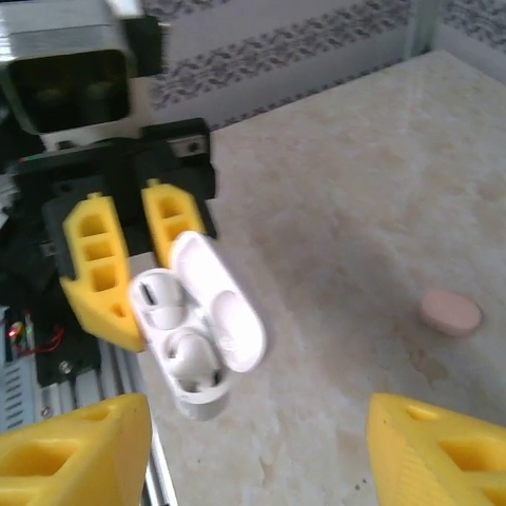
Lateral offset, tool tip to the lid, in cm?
2.0 to the left
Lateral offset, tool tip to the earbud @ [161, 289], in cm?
3.4 to the left
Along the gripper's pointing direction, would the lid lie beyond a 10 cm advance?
no
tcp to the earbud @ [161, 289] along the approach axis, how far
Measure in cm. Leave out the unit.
6.1
